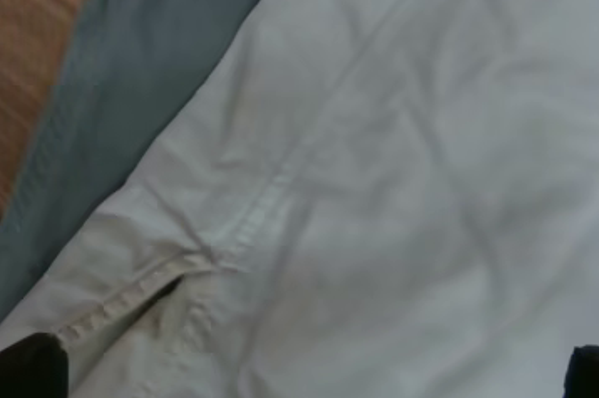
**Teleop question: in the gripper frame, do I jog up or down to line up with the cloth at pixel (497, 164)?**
Down.

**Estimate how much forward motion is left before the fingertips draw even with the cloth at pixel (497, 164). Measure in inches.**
5.2 inches.

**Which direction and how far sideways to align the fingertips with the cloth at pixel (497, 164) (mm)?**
Right 74 millimetres.

